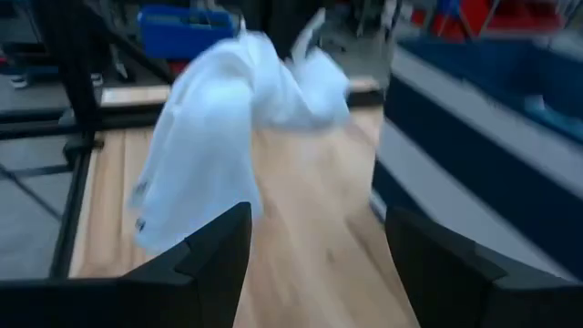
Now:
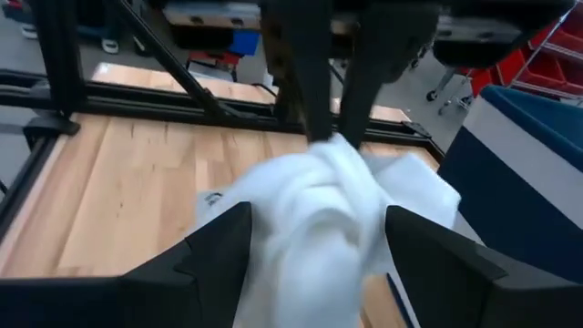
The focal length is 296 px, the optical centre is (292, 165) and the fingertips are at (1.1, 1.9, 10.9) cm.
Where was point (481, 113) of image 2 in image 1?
[401, 60]
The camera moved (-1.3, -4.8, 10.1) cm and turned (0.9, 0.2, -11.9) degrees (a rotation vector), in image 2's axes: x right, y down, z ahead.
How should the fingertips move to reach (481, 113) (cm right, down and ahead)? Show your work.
In image 1: (401, 60)
Lens distortion: small
Without the rotation = (401, 60) rotated by (-0.9, -0.2, 11.9) degrees = (418, 90)
Disparity in x = 418 - 481 = -63 px
Pixels from centre = 418 - 292 = 126 px
Depth = (focal length * move right - pixels from centre * move ahead) / disparity = (296 * (-1.3) - 126 * 10.1) / (-63) = (-384.8 - 1272.6) / (-63) = -1657.4 / (-63) = 26.3 cm
Right of the camera ~ 17.0 cm
Down from the camera ~ -4.7 cm
From the fingertips = (right, down, depth) - fingertips = (17.0, -4.7, 26.3) - (1.1, 1.9, 10.9) = (15.9, -6.6, 15.4) cm
Between the fingers? no
